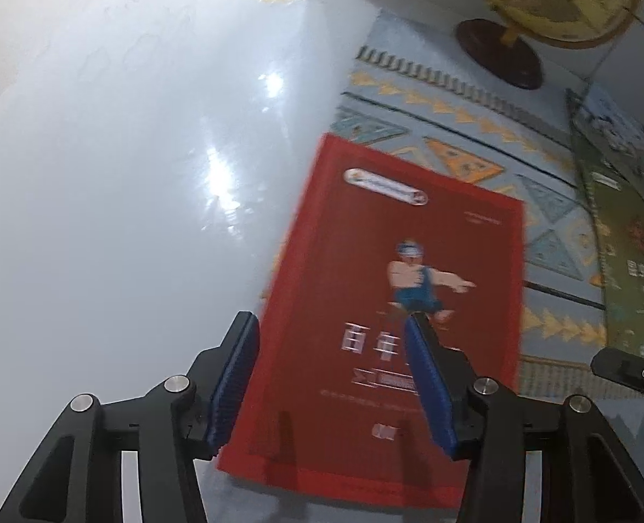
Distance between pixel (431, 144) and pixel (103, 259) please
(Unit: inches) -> ~10.9 in.
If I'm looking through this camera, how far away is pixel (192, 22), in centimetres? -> ~29.7 cm.
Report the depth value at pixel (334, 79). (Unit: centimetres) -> ~28.1 cm.
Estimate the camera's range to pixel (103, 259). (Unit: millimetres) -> ~199 mm.
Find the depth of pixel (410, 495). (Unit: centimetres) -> ~15.5 cm.
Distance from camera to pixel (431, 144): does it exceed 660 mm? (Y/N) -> N.
